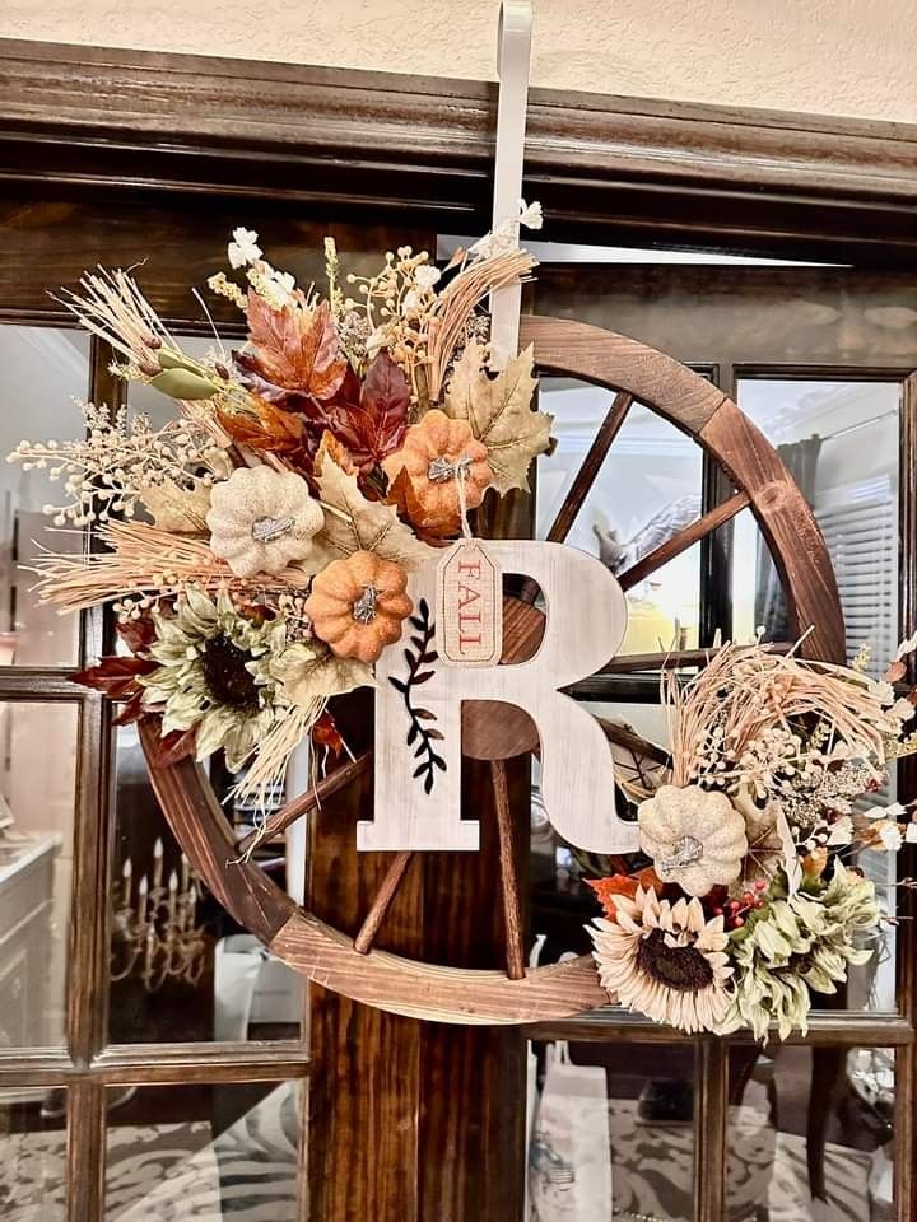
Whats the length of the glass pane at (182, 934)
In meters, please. 0.305
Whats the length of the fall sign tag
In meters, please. 0.099
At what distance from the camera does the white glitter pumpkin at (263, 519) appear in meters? 0.864
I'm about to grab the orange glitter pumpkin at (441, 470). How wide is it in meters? 0.080
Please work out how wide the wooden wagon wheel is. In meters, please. 0.606
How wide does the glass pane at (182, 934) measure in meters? 0.180
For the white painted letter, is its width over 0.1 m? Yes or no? yes
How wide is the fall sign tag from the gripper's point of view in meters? 0.052
